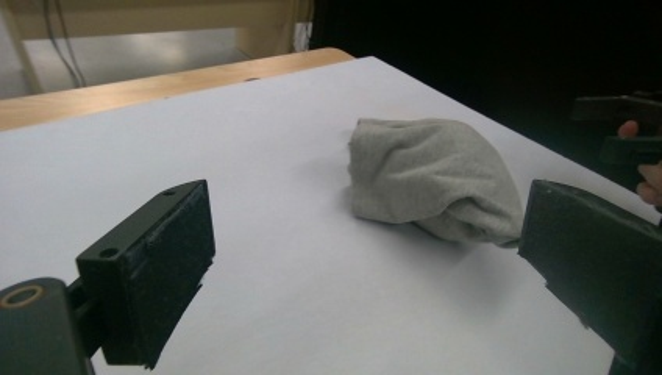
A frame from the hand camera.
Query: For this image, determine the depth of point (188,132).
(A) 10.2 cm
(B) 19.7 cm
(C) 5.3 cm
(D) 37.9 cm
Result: D
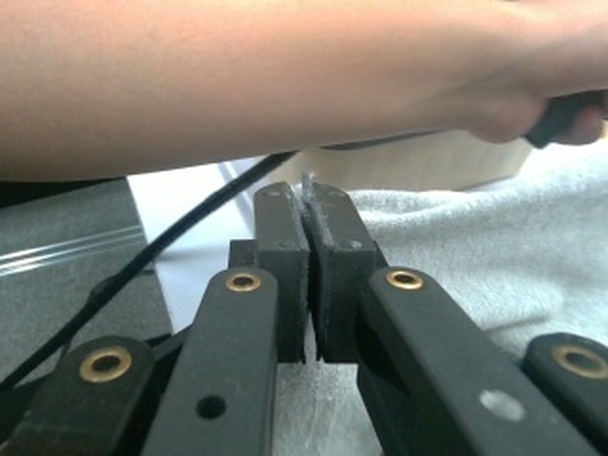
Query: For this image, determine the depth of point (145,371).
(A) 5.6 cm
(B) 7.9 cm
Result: A
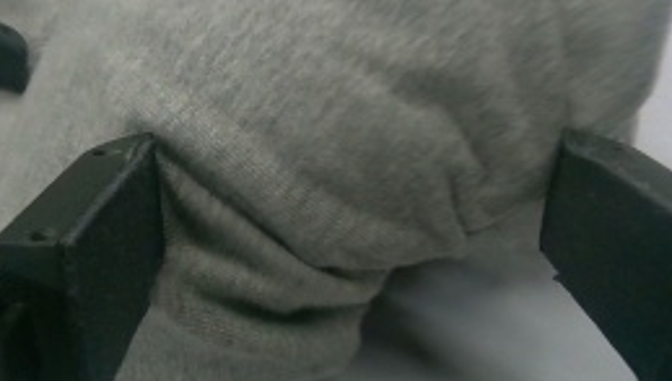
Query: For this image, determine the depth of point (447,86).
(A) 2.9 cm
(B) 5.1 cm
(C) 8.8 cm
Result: C
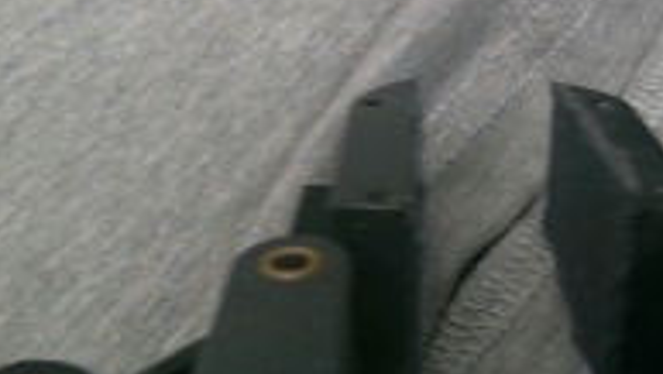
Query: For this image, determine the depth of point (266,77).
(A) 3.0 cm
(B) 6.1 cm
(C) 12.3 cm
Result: C
